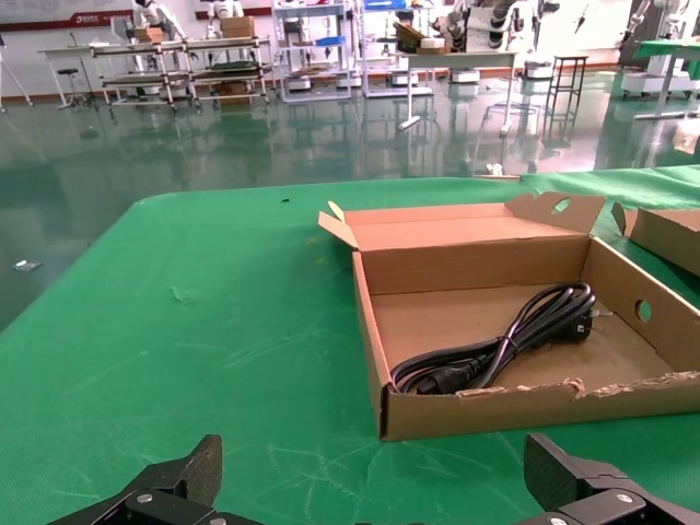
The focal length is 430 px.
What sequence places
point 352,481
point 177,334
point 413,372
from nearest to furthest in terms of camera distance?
point 352,481 → point 413,372 → point 177,334

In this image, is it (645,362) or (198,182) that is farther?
(198,182)

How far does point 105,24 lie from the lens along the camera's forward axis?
4632mm

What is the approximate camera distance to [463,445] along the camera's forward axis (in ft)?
0.930

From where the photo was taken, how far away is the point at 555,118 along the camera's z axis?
3.745m

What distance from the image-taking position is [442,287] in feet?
1.449

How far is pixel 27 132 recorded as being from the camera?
412.7 cm

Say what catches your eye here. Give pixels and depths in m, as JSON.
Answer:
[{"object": "smaller box", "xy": [526, 410], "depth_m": 0.282}]

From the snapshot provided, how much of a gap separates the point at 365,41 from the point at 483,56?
6.097ft

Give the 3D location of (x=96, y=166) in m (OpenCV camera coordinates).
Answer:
(-1.920, -0.718, 3.264)

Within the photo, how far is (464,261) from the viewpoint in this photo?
430 mm

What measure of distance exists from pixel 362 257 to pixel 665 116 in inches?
173.41

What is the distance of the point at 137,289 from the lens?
0.482m

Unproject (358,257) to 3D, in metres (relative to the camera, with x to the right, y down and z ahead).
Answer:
(0.011, -0.003, 0.407)

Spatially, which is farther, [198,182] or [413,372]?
[198,182]

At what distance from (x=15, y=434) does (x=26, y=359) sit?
0.100 metres

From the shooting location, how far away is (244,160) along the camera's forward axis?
3.116m

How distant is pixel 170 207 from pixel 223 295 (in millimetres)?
319
